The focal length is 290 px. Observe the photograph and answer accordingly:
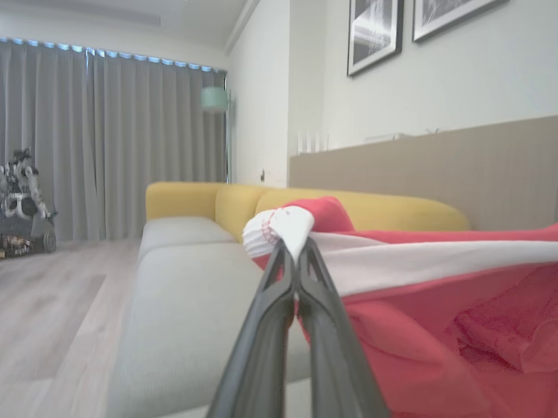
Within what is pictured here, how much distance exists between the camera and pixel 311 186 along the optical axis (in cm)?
169.3

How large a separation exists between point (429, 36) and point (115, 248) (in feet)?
10.117

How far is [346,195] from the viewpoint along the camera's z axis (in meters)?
0.987

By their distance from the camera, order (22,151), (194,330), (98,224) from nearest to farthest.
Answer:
(194,330) → (22,151) → (98,224)

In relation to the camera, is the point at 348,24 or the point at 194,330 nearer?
the point at 194,330

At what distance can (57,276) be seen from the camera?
2064 millimetres

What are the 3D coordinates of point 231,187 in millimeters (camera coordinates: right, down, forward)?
(-402, -185, 2470)

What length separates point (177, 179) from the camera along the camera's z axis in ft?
11.752

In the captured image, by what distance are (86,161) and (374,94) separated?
308.5cm

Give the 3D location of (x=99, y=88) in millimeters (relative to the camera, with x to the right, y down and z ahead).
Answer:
(-1965, -1325, 3215)

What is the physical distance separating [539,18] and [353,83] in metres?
0.989

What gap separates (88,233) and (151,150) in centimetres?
117.4

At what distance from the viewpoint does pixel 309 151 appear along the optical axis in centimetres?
201.5

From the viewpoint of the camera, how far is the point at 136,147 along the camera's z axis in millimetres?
3395

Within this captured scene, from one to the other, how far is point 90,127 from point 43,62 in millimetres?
745

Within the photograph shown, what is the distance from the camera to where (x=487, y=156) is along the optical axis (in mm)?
747

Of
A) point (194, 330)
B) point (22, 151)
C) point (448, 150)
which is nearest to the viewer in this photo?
point (194, 330)

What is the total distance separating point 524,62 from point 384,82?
0.685m

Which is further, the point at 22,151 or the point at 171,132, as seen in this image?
the point at 171,132

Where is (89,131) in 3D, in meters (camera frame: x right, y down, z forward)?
(-2.071, -0.848, 3.197)

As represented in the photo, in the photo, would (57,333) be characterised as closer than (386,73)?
Yes

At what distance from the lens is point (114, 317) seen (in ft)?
4.773

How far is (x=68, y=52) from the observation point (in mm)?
3081
